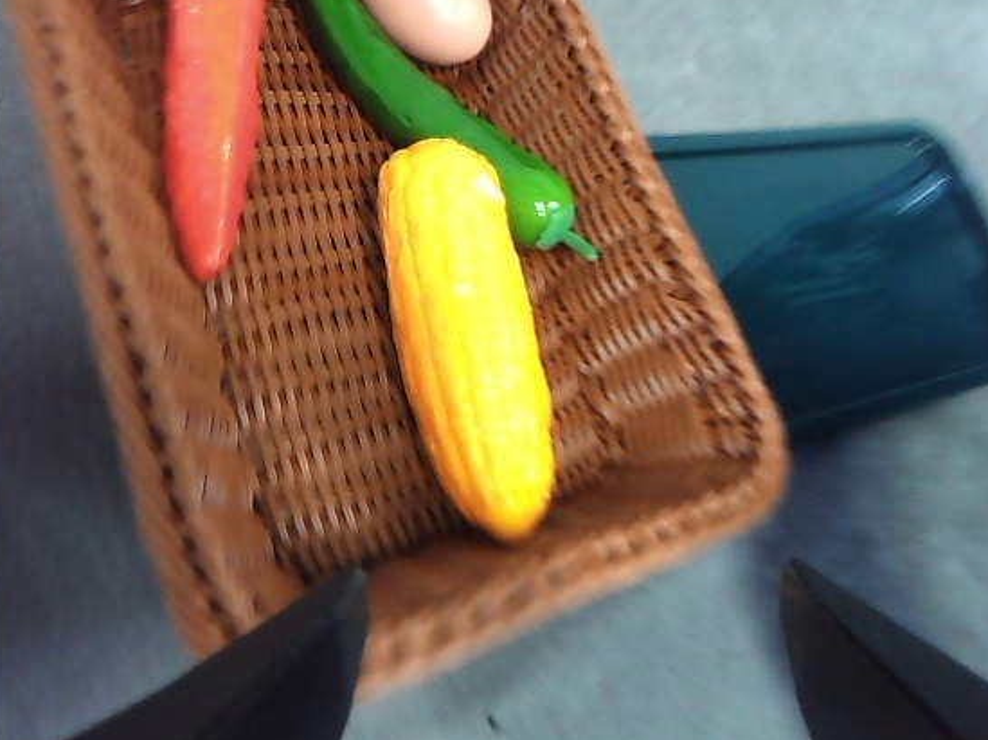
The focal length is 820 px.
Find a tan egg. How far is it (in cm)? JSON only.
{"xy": [423, 0], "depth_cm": 32.6}
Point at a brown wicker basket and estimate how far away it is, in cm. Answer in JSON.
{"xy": [708, 479], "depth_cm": 28.0}
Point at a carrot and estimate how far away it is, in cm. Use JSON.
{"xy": [213, 103], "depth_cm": 27.2}
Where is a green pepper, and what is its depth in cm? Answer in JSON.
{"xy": [440, 108], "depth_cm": 31.8}
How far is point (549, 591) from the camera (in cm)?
23.1
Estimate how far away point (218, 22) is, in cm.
27.4
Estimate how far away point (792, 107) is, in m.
0.47
